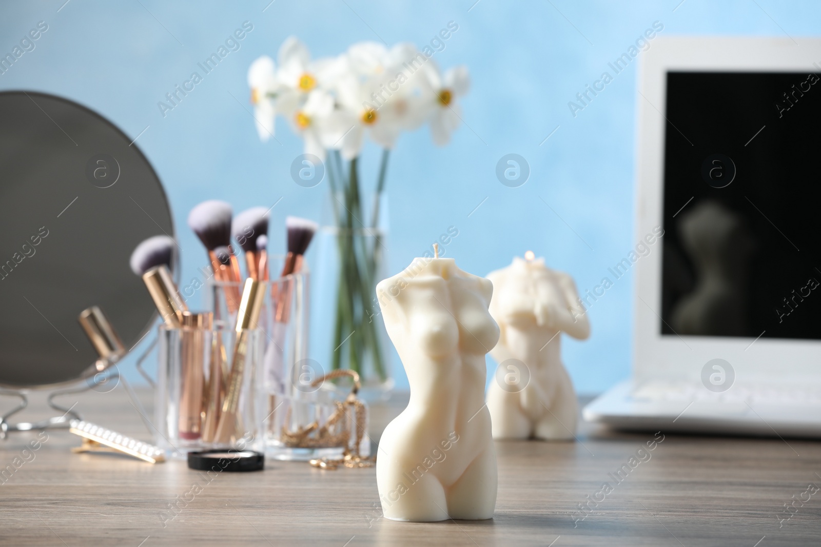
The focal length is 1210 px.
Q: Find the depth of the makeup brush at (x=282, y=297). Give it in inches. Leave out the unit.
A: 23.1
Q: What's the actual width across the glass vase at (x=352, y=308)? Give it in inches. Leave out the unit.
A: 1.6
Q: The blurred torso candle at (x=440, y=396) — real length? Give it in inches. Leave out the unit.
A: 3.7
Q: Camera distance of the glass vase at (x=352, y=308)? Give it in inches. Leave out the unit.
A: 28.6
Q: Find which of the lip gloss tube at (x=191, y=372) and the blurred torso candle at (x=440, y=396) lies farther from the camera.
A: lip gloss tube
